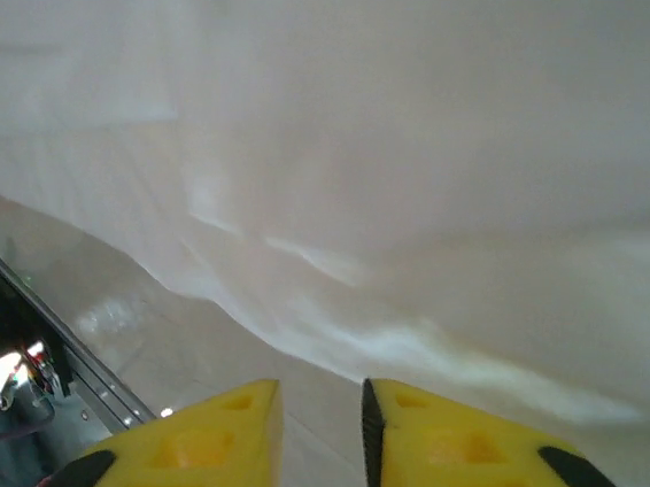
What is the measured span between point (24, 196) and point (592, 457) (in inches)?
12.49

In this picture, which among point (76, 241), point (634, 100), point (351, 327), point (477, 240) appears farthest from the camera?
point (76, 241)

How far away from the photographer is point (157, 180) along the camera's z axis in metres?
0.169

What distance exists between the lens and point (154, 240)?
0.188 meters

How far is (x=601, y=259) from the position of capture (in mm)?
81

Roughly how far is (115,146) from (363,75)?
0.410ft

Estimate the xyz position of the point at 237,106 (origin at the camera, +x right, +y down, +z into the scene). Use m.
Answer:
(-0.025, -0.039, 0.126)

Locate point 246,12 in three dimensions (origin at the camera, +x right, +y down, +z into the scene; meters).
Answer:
(-0.020, -0.058, 0.111)

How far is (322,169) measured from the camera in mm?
115

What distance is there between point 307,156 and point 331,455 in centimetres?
10.8

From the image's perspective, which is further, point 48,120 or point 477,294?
point 48,120

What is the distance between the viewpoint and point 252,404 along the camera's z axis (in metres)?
0.079

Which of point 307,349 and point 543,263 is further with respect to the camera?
point 307,349

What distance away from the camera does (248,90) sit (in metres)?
0.121

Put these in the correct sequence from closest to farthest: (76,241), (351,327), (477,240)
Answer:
(477,240), (351,327), (76,241)

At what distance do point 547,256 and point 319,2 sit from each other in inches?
2.81

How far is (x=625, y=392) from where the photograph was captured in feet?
0.287

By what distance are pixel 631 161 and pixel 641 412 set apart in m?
0.049

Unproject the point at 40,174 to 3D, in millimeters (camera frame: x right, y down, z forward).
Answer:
(-159, -39, 247)

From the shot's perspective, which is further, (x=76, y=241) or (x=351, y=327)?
(x=76, y=241)

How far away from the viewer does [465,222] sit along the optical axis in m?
0.095

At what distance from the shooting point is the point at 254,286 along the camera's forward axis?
15.4 centimetres
